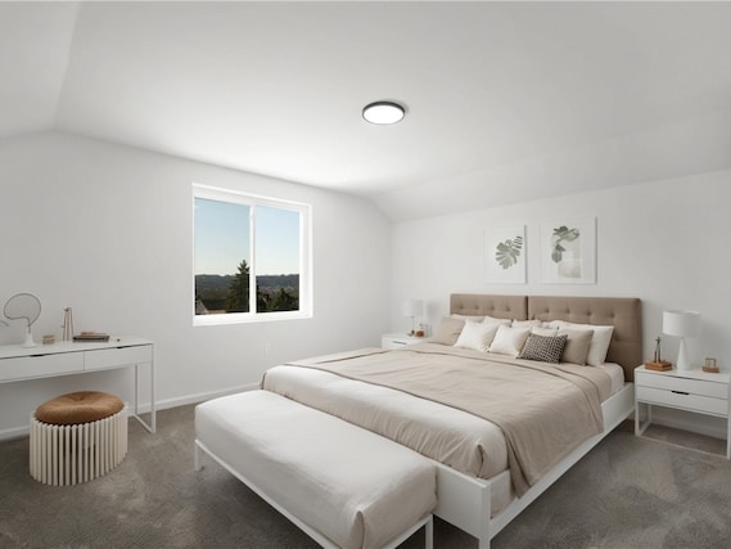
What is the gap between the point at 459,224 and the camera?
16.1 ft

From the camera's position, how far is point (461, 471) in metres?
1.79

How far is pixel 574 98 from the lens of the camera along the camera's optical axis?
249 cm

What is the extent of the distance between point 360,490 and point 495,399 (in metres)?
1.09

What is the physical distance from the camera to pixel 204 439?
8.02ft

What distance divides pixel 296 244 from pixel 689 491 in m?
4.13

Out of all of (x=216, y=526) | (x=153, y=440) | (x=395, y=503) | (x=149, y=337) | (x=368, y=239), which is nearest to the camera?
(x=395, y=503)

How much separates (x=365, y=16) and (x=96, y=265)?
2.98m

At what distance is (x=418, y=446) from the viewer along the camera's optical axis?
196 cm

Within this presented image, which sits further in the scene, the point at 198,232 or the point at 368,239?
the point at 368,239

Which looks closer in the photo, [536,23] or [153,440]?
[536,23]

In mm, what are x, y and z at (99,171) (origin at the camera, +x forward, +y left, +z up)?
(3396, 2257, 873)

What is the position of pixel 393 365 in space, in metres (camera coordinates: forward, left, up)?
(3.21, -0.23, -0.74)

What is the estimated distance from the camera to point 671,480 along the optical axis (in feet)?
7.94

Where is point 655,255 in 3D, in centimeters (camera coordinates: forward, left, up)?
(344, -254, 17)

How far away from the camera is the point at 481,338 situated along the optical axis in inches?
154

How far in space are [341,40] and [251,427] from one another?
6.78 ft

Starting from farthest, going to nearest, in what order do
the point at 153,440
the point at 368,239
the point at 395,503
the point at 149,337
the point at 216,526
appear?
the point at 368,239, the point at 149,337, the point at 153,440, the point at 216,526, the point at 395,503

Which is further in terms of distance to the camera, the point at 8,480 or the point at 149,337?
the point at 149,337

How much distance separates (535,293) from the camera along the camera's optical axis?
4221 mm

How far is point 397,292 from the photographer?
18.6 feet

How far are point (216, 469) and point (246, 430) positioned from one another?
67cm

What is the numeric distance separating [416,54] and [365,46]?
273 mm
